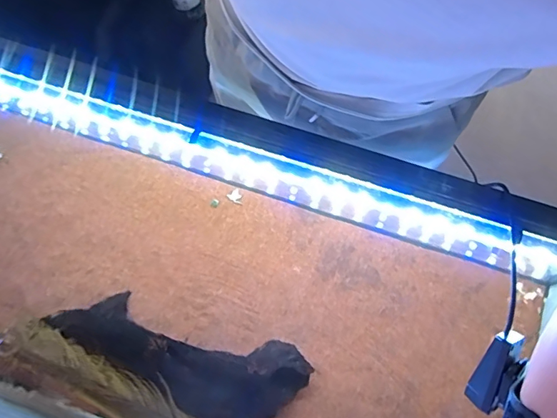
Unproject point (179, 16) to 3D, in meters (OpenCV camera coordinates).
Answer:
(-0.258, -0.513, 1.249)

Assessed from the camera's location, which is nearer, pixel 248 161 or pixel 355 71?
pixel 355 71

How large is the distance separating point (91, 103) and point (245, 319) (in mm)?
375

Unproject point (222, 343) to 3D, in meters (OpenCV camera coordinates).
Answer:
(-0.081, 0.201, 0.731)

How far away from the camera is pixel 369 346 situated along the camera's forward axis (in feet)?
2.336

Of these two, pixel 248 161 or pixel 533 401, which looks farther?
pixel 248 161

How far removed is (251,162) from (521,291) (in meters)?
0.476

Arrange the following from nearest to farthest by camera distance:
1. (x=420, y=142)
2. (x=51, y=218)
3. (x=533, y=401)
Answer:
(x=533, y=401)
(x=420, y=142)
(x=51, y=218)

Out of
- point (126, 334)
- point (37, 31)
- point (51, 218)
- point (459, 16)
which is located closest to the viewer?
point (459, 16)

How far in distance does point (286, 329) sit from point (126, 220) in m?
0.306

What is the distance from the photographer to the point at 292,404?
69.6 cm

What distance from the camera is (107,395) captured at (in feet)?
1.872

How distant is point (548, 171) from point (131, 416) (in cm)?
135.2

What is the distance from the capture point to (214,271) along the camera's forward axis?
2.478 ft

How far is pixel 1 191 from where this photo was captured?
0.768 metres

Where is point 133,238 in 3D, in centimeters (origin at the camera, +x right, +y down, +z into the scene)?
(-22.3, 4.4, 76.8)

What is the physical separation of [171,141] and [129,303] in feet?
0.941

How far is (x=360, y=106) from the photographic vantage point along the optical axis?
47.4 cm

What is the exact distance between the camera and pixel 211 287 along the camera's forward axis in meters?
0.750

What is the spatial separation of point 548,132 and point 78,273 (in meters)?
1.395

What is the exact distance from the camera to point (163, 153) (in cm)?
64.0

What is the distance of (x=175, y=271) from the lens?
756mm

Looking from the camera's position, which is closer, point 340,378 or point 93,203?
point 340,378
